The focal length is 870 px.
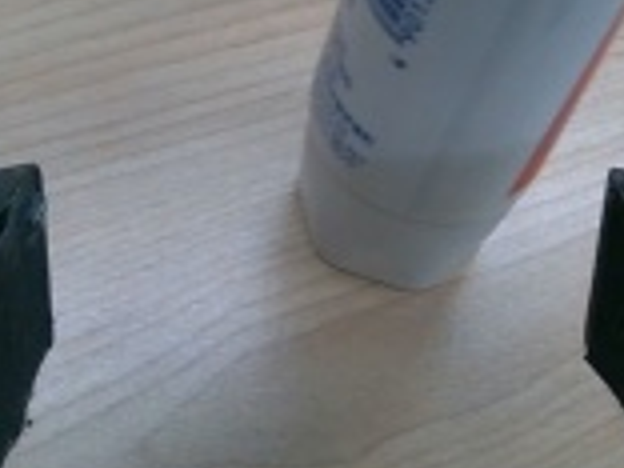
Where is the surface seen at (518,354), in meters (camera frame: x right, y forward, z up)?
(0.035, 0.156, -0.021)

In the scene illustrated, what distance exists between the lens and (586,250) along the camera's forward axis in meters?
0.170

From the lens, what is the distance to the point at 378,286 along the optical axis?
0.158 m

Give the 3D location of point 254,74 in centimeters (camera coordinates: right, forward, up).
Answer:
(-1.2, 17.8, 3.3)

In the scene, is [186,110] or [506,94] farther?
[186,110]

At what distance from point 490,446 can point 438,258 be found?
3.1cm

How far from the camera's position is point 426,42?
0.105 metres

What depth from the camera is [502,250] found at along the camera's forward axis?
167 millimetres

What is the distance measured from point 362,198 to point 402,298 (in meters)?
0.030

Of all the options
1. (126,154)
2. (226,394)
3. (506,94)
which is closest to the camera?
(506,94)

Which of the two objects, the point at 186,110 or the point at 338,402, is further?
the point at 186,110

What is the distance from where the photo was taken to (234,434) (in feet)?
0.457

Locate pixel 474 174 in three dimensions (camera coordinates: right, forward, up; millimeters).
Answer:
(22, 122, 8)

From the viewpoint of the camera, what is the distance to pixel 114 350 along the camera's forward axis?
0.142 meters

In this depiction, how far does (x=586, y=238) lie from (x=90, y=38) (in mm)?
107

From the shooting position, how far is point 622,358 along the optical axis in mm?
96

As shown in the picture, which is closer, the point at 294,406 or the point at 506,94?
the point at 506,94

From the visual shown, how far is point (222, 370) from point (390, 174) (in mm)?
44

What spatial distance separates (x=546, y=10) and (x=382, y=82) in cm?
2.5

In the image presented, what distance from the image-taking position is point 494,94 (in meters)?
0.108

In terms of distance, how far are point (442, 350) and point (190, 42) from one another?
82mm

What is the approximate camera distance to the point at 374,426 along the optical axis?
0.144 m

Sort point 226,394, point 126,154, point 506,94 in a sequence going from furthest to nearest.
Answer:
1. point 126,154
2. point 226,394
3. point 506,94
